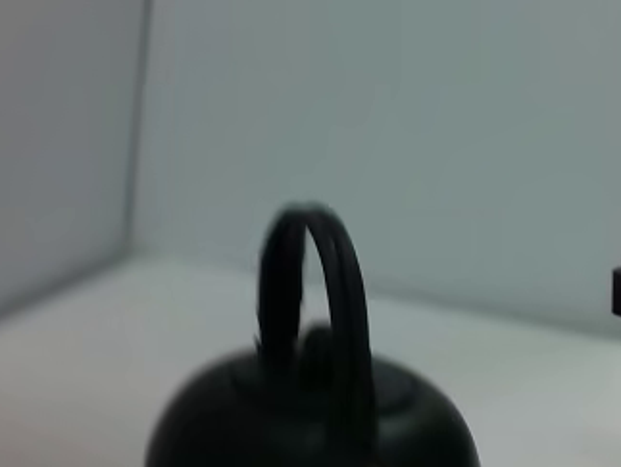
I'd like the distance from the camera to pixel (81, 196).
A. 10.5 centimetres
B. 21.0 centimetres
C. 84.7 centimetres
D. 42.2 centimetres
C.
Give the depth of pixel (533, 373) relative to the camera.
A. 76.6 centimetres
B. 119.5 centimetres
A.
For this image, determine the depth of pixel (327, 35).
A. 87.2 centimetres
B. 130.1 centimetres
A.
Is pixel (8, 160) less than 50 centimetres from the camera?
A. No
B. Yes
A.
pixel (104, 406) further than 51 centimetres from cam
A. Yes
B. No
A.
Depth of pixel (247, 285) from the viewer?
A. 89.4 centimetres
B. 195.9 centimetres
C. 429.4 centimetres
A.
What's the camera depth reading for pixel (360, 148)?
A. 325.9 centimetres
B. 88.5 centimetres
C. 625.2 centimetres
D. 169.8 centimetres
B.
